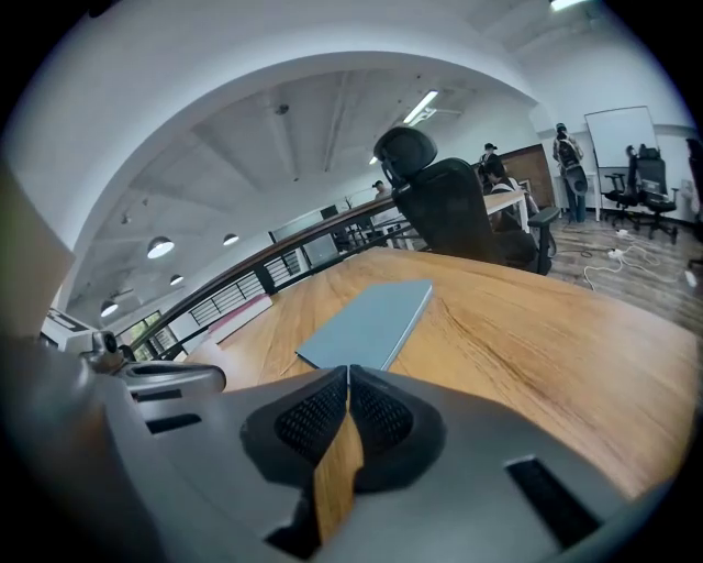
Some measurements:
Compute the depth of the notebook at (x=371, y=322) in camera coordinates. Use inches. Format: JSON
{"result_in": 9.6}

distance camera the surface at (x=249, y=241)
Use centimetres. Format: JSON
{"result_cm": 541.0}

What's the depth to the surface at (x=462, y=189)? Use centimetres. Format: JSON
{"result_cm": 38.0}

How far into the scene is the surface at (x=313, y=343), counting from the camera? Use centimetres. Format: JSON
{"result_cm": 25.3}

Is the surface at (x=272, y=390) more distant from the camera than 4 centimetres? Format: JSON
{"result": true}

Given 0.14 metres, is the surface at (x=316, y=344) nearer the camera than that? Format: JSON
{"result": false}

